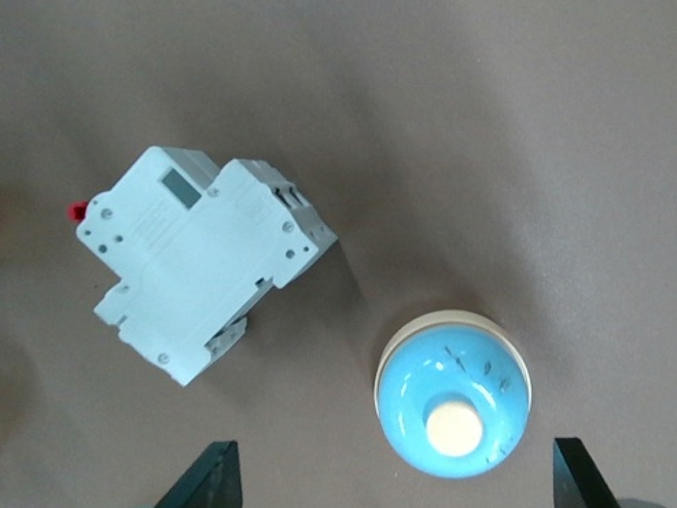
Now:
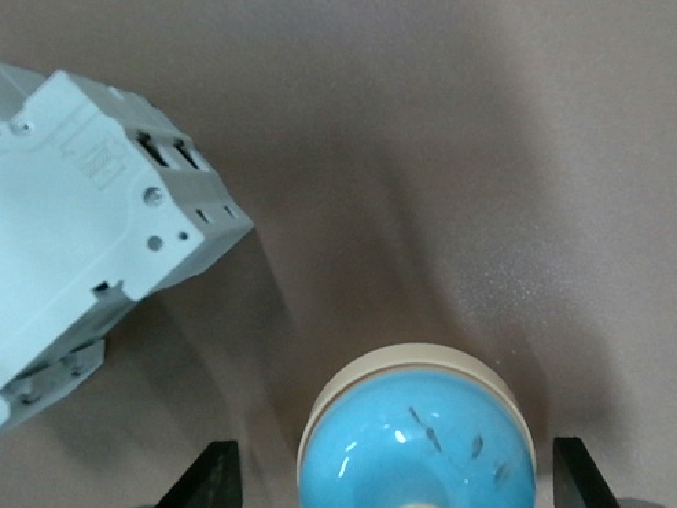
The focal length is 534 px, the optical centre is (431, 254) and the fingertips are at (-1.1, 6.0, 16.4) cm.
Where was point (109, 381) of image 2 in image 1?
[250, 343]
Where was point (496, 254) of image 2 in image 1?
[495, 243]
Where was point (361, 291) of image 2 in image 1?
[409, 276]
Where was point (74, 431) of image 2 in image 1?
[231, 376]
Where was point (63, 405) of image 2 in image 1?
[225, 359]
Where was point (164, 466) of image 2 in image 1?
[288, 396]
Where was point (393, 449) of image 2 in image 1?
[435, 372]
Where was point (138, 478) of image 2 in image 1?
[272, 405]
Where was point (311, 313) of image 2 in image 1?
[377, 293]
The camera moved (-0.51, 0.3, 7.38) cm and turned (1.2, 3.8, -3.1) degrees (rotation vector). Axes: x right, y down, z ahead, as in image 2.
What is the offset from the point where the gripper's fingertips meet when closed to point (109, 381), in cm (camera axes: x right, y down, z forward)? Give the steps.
Same point in image 1: (250, 343)
Lens distortion: small
With the camera's turn undone = (250, 343) rotated by (-1.2, -3.8, 3.1) degrees = (204, 346)
Parallax in x = 204 - 109 = 95 px
Pixels from centre = 204 - 431 = -227 px
Depth = (focal length * move right - pixels from centre * move ahead) / parallax = (534 * (-0.51) - (-227) * 7.38) / 95 = (-272.34 - (-1675.26)) / 95 = 1402.92 / 95 = 14.8 cm
Right of the camera ~ -9.1 cm
Down from the camera ~ 3.5 cm
Offset = (right, down, depth) - fingertips = (-9.1, 3.5, 14.8) - (-1.1, 6.0, 16.4) = (-8.0, -2.5, -1.6) cm
Between the fingers? no
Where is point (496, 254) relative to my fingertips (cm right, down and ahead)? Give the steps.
Same point in image 1: (495, 243)
Lens distortion: small
With the camera's turn undone = (495, 243) rotated by (-1.2, -3.8, 3.1) degrees = (460, 257)
Parallax in x = 460 - 496 = -36 px
Pixels from centre = 460 - 431 = 29 px
Depth = (focal length * move right - pixels from centre * move ahead) / parallax = (534 * (-0.51) - 29 * 7.38) / (-36) = (-272.34 - 214.02) / (-36) = -486.36 / (-36) = 13.5 cm
Right of the camera = (x - centre x) * depth / focal length = (496 - 431) * 13.5 / 534 = 1.6 cm
Down from the camera = (y - centre y) * depth / focal length = (254 - 254) * 13.5 / 534 = 0.0 cm
Offset = (right, down, depth) - fingertips = (1.6, 0.0, 13.5) - (-1.1, 6.0, 16.4) = (2.7, -6.0, -2.9) cm
Between the fingers? no
